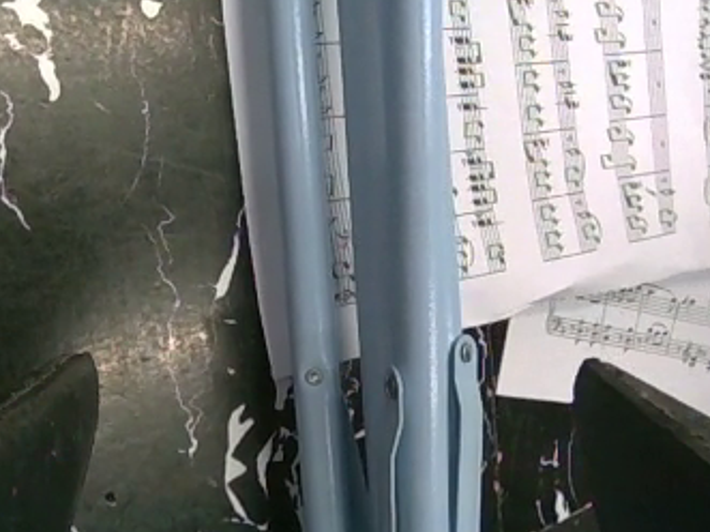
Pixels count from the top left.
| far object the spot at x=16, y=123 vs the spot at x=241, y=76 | spot at x=241, y=76 |
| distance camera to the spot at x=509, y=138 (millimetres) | 292 |
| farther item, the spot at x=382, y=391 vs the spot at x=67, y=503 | spot at x=382, y=391 |
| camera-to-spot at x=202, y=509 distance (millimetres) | 237 |
